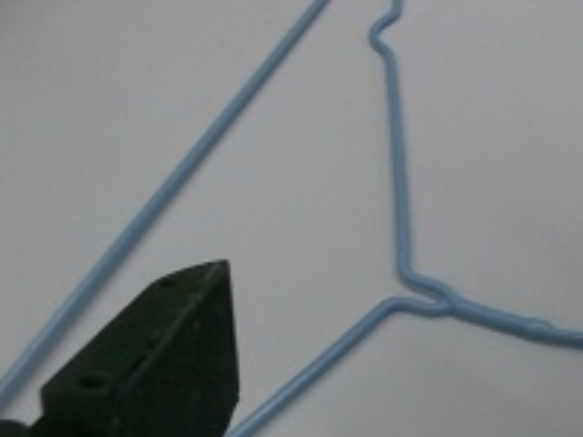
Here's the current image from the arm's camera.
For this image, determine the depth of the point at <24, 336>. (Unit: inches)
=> 8.5 inches
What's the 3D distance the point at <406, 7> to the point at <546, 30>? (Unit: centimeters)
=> 7.0 centimeters
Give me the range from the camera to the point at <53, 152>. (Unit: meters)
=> 0.273 meters
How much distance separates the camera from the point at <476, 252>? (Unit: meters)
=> 0.214 meters
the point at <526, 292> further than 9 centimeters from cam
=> yes
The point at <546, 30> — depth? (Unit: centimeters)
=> 29.3 centimeters
